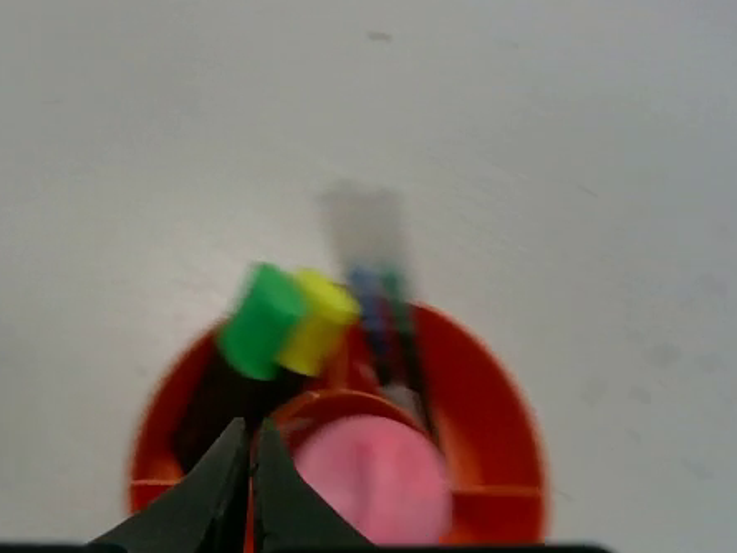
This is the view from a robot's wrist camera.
What's the distance from the claw tips to the bright orange round plastic bowl at (487,434)?
A) 13.0cm B) 21.3cm
A
